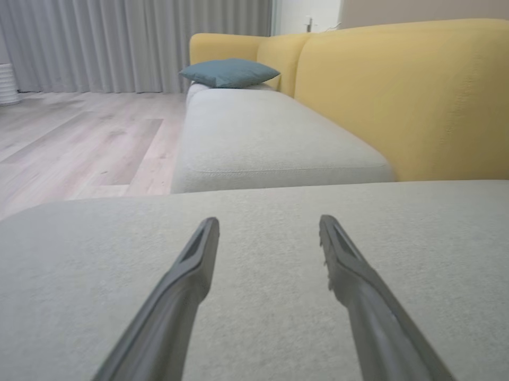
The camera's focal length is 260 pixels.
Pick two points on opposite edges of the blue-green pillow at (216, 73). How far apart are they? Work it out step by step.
Actual size ≈ 65.2 cm
Edge pixels: (179, 73), (279, 73)
Size in pixels = 279 - 179 = 100 px
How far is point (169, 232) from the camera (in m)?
0.306
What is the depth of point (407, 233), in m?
0.315
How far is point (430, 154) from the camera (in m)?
0.629
